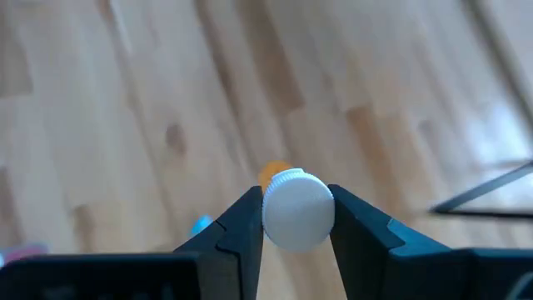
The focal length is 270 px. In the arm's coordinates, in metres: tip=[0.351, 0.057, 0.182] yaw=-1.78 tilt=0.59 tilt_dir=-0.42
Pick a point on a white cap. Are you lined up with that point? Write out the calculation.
White cap: pixel (298, 202)
Spot straight below the gripper: (298, 196)
Gap right in the image ≈ -0.004 m
Gap up in the image ≈ -0.003 m
Image right, in the arm's axes = (cos(yaw), sin(yaw)) = (cos(-1.78), sin(-1.78)) = (-0.208, -0.978)
Image up, in the arm's axes = (-sin(yaw), cos(yaw)) = (0.978, -0.208)
Move = gap right × image right + gap up × image up = -0.004 × (-0.208, -0.978) + (-0.003) × (0.978, -0.208) = (-0.002, 0.005) m
Goal = tip + move = (0.351, 0.057) + (-0.002, 0.005) = (0.349, 0.062) m
Length of the move = √((-0.002)² + 0.005²) = 0.005 m
Lined up (within 0.02 m)? 0.005 < 0.02, so yes
